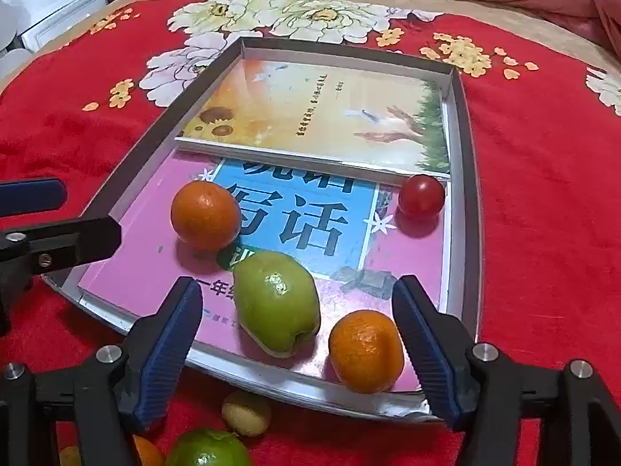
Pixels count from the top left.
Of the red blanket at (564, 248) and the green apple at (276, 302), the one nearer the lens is the green apple.
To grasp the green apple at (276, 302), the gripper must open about 4 cm.
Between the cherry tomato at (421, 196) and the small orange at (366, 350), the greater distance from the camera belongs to the cherry tomato.
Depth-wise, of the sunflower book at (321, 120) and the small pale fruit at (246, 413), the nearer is the small pale fruit.
